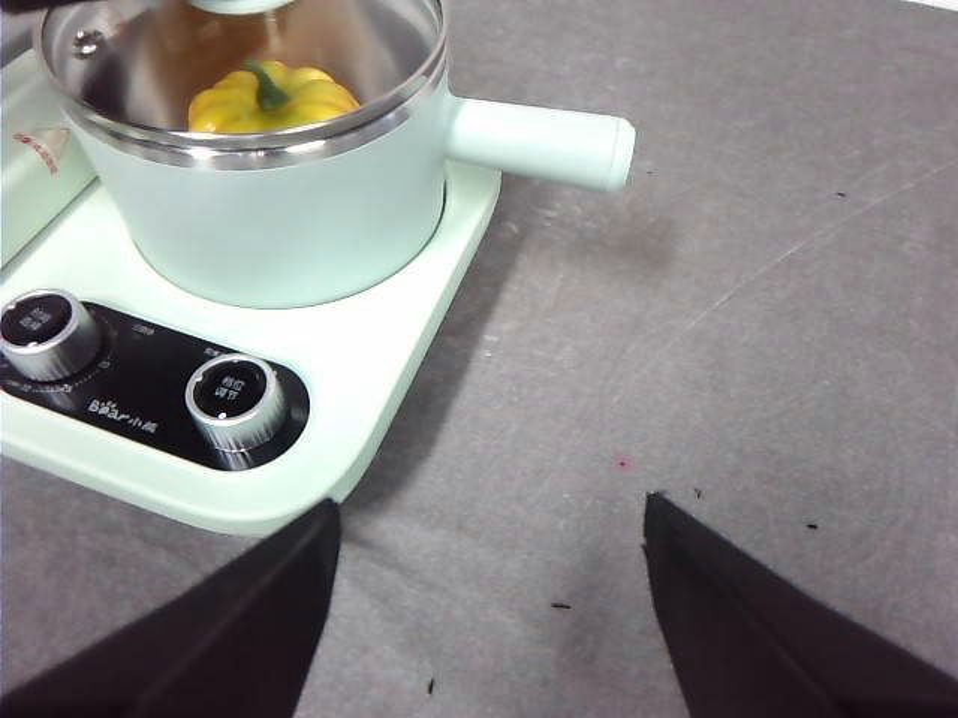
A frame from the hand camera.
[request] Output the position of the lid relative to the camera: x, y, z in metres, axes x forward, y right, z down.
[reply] (0.292, -0.155, -0.128)
